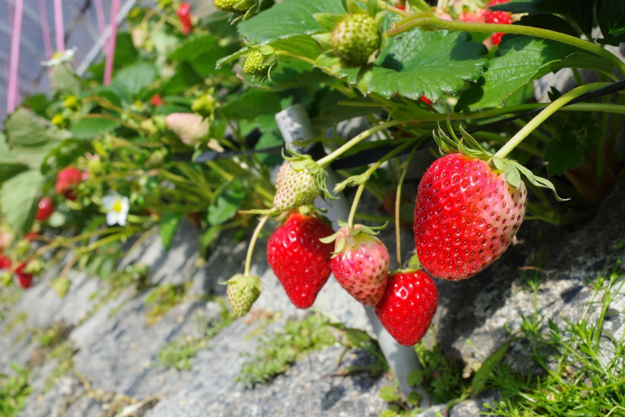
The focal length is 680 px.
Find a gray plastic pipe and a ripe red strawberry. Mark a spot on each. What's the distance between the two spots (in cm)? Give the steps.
Gray plastic pipe: at (336, 211), depth: about 36.3 cm
Ripe red strawberry: at (465, 216), depth: about 25.2 cm
Offset across the image: about 4.4 cm
Depth offset = 36.3 - 25.2 = 11.1 cm
Distance = sqrt(offset across the image^2 + depth offset^2) = sqrt(4.4^2 + 11.1^2) = 11.9 cm
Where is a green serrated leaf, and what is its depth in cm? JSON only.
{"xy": [523, 70], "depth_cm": 28.7}
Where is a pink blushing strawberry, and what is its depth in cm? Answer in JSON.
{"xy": [360, 265], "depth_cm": 29.7}
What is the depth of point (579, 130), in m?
0.341
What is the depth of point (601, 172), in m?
0.390
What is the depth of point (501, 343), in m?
0.370
